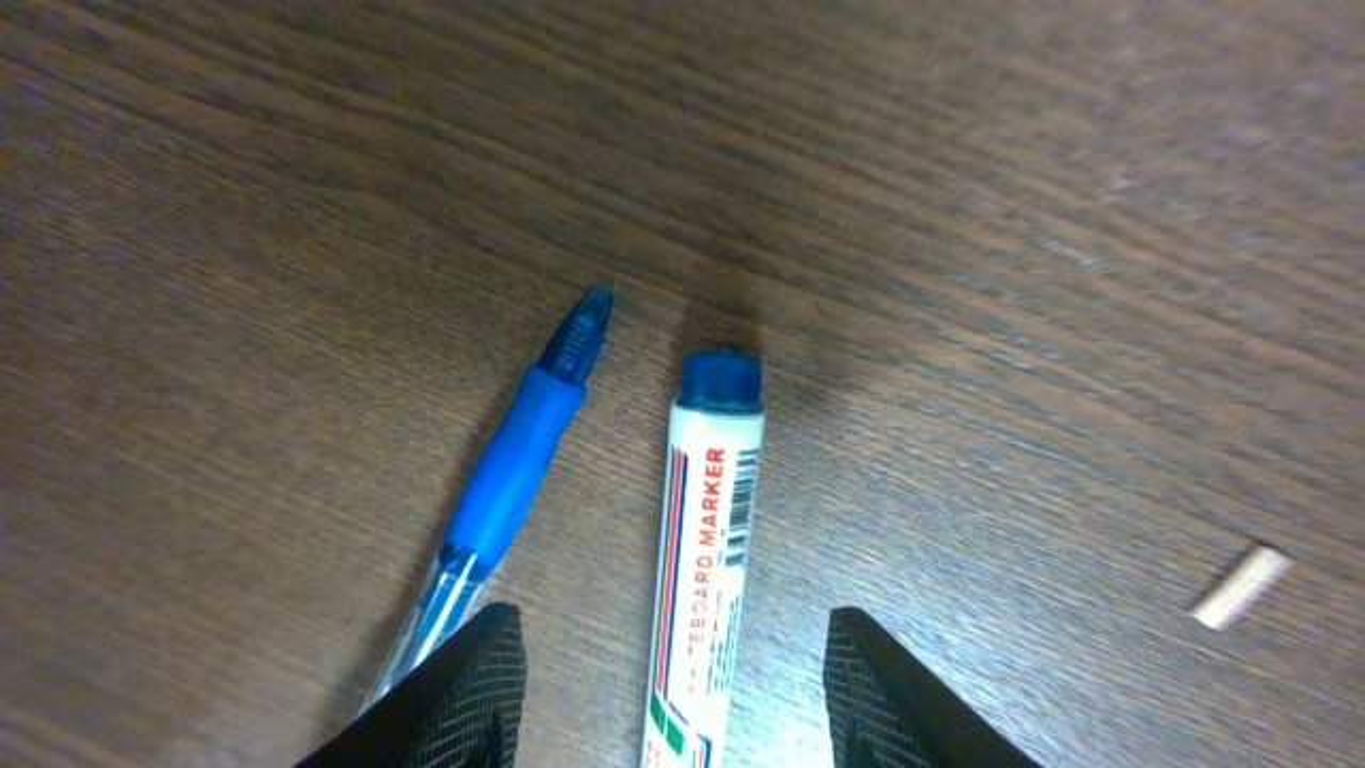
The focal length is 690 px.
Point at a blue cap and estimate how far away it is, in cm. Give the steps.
Position in the image: (721, 372)
Opposite edges: (683, 381), (760, 381)
Span in pixels = 760 - 683 = 77 px
True span ≈ 1.3 cm
Depth = focal length × true span / span in pixels = 690 × 1.3 / 77 = 11.6 cm
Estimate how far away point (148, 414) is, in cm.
13.7
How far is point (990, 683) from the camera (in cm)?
12.8
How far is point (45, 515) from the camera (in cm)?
14.3
